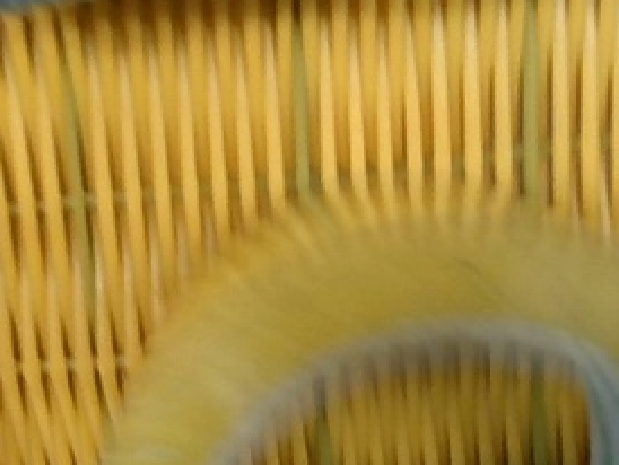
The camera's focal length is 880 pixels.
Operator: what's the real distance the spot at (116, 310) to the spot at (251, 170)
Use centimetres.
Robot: The distance is about 4.0 centimetres.
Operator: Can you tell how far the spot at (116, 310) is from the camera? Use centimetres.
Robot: The spot at (116, 310) sits about 17.5 centimetres away.
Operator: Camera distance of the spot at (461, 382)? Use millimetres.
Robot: Roughly 178 millimetres.
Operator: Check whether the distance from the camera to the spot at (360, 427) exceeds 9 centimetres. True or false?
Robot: True
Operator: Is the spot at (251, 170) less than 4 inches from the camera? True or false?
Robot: False
